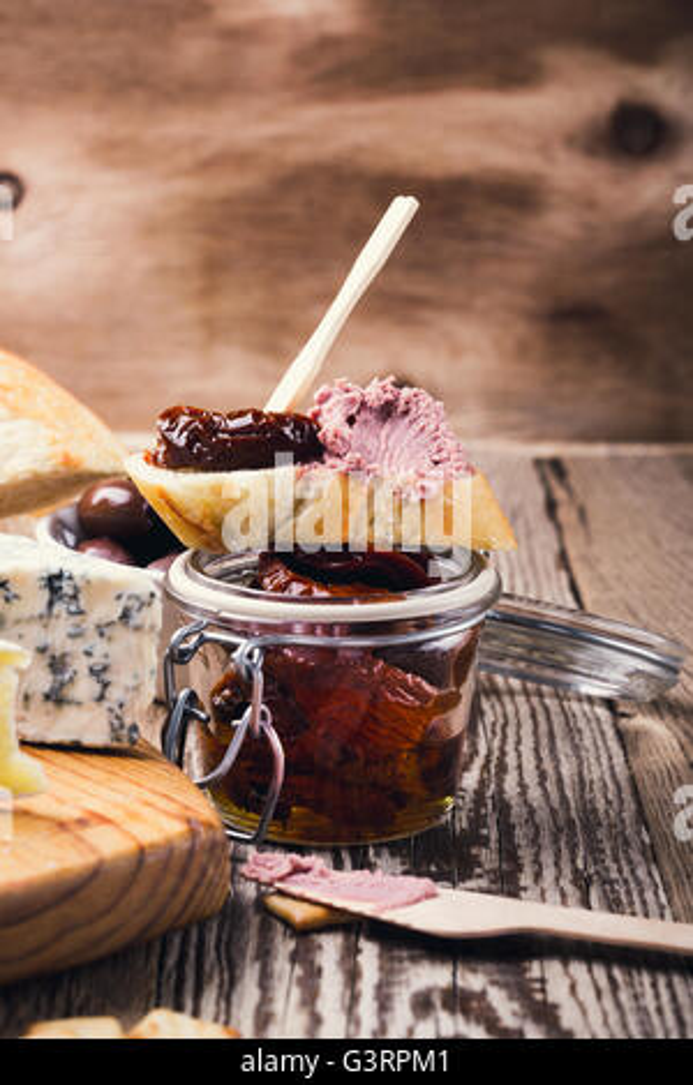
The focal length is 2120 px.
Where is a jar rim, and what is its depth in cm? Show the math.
Position in the image: (324, 610)
Opposite edges: (167, 592), (497, 596)
Size in pixels = √((497 - 167)² + (596 - 592)²) = 330 px
True size ≈ 8.8 cm
Depth = focal length × true size / size in pixels = 2120 × 8.8 / 330 = 56.5 cm
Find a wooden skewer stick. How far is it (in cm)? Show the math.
Position in the image: (343, 305)
Opposite edges: (278, 409), (412, 197)
Size in pixels = √((412 - 278)² + (409 - 197)²) = 251 px
True size ≈ 7.5 cm
Depth = focal length × true size / size in pixels = 2120 × 7.5 / 251 = 63.3 cm
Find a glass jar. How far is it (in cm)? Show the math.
Position in the image: (324, 700)
Opposite edges: (169, 698), (470, 702)
Size in pixels = √((470 - 169)² + (702 - 698)²) = 301 px
True size ≈ 7.9 cm
Depth = focal length × true size / size in pixels = 2120 × 7.9 / 301 = 55.6 cm
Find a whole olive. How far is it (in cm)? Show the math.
Position in the image: (114, 511)
Opposite edges: (79, 502), (151, 522)
Size in pixels = √((151 - 79)² + (522 - 502)²) = 75 px
True size ≈ 2.4 cm
Depth = focal length × true size / size in pixels = 2120 × 2.4 / 75 = 67.8 cm
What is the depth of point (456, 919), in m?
0.513
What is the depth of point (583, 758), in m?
0.633
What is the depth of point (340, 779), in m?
0.556
